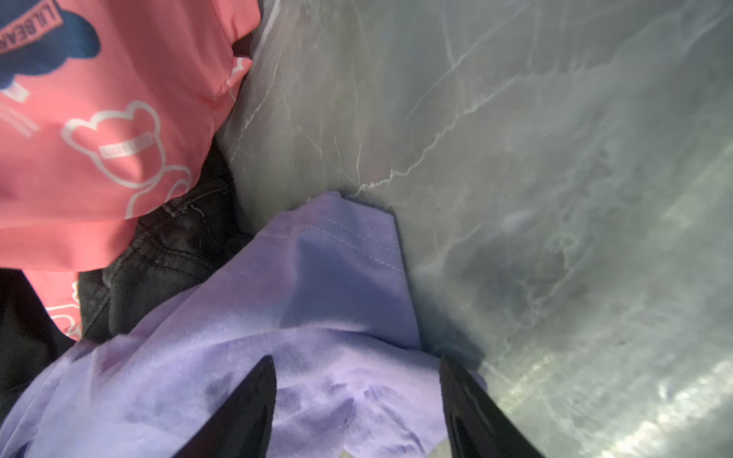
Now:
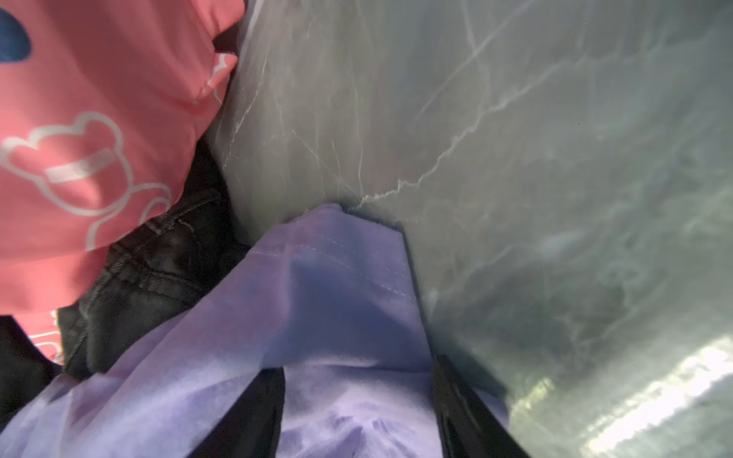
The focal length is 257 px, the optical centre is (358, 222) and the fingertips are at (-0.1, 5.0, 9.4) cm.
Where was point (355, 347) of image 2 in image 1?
[352, 313]
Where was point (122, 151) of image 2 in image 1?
[159, 136]
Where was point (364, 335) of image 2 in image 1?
[360, 304]
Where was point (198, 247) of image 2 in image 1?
[207, 230]
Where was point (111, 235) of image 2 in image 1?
[145, 207]
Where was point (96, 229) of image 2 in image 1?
[135, 200]
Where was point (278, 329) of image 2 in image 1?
[287, 294]
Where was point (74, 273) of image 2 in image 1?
[111, 239]
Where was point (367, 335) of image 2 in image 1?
[362, 304]
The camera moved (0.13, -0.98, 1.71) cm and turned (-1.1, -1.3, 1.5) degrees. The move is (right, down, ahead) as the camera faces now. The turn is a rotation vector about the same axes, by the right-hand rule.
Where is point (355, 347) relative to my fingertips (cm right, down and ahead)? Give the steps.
In image 1: (352, 313)
Lens distortion: small
With the camera's turn undone = (352, 313) rotated by (1.1, 1.3, -1.5) degrees = (360, 308)
Parallax in y = 308 − 347 = -39 px
Pixels from centre = 308 − 222 = 86 px
Depth = (focal length × move down − pixels from centre × move ahead) ÷ parallax = (257 × (-0.98) − 86 × 1.71) ÷ (-39) = (-251.86 − 147.06) ÷ (-39) = -398.92 ÷ (-39) = 10.2 cm
Right of the camera ≈ -0.1 cm
Down from the camera ≈ 4.7 cm
Offset = (right, down, depth) − fingertips = (-0.1, 4.7, 10.2) − (-0.1, 5.0, 9.4) = (0.0, -0.3, 0.8) cm
Between the fingers? maybe
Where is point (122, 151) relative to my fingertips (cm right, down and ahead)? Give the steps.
In image 1: (159, 136)
Lens distortion: small
With the camera's turn undone = (159, 136) rotated by (1.1, 1.3, -1.5) degrees = (165, 137)
Parallax in x = 165 − 122 = 43 px
Pixels from centre = 165 − 358 = -193 px
Depth = (focal length × move right − pixels from centre × move ahead) ÷ parallax = (257 × 0.13 − (-193) × 1.71) ÷ 43 = (33.41 − (-330.03)) ÷ 43 = 363.44 ÷ 43 = 8.5 cm
Right of the camera = (x − centre x) × depth ÷ focal length = (122 − 358) × 8.5 ÷ 257 = -7.8 cm
Down from the camera = (y − centre y) × depth ÷ focal length = (151 − 222) × 8.5 ÷ 257 = -2.3 cm
Offset = (right, down, depth) − fingertips = (-7.8, -2.3, 8.5) − (-0.1, 5.0, 9.4) = (-7.7, -7.3, -0.9) cm
Between the fingers? no
